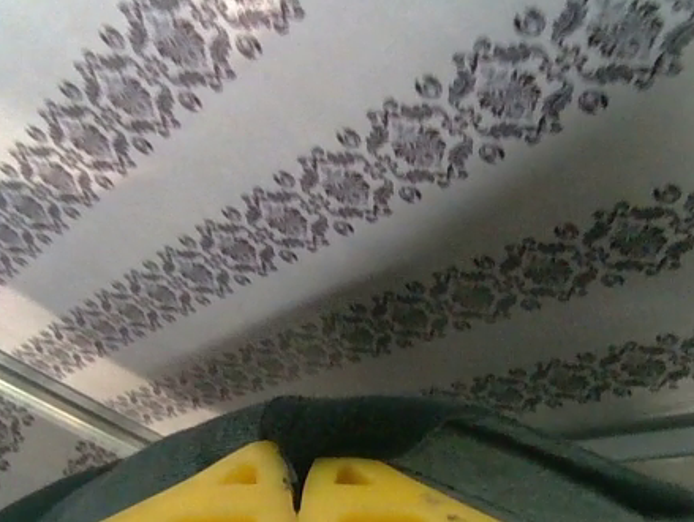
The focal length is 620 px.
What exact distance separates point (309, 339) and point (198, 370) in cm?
16.8

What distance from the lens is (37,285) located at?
0.58 meters

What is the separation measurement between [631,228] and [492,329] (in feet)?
0.47

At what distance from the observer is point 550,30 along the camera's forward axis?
293mm

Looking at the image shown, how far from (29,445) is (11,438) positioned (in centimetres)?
2.3

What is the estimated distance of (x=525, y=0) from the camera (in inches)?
11.18

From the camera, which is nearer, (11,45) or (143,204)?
(11,45)

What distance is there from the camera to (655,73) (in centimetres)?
30.0

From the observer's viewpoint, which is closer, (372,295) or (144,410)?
(372,295)

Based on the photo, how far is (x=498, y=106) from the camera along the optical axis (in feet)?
1.09

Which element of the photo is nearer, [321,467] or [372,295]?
[321,467]

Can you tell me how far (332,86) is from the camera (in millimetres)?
341

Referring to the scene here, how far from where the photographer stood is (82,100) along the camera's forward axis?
0.38m

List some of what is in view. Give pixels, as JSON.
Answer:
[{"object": "dark cloth", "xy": [501, 465]}]

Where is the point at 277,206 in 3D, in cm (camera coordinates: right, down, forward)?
(-4.9, -3.8, 42.9)

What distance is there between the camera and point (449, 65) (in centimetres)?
31.8

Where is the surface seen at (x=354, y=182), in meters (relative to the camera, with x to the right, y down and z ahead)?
(0.004, -0.050, 0.396)

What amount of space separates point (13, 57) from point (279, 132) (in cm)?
17.2
